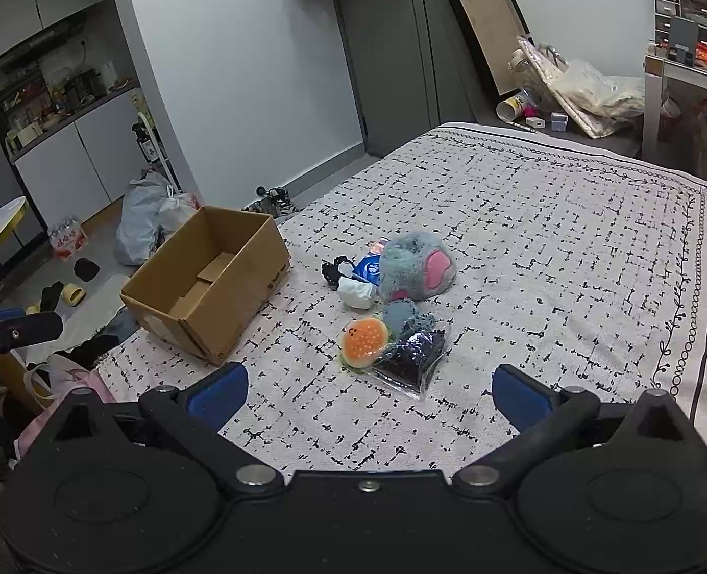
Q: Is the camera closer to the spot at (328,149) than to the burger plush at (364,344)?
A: Nope.
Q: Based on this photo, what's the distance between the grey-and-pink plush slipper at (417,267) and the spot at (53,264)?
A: 99.9 in.
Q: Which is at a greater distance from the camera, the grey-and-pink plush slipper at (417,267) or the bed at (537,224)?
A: The bed.
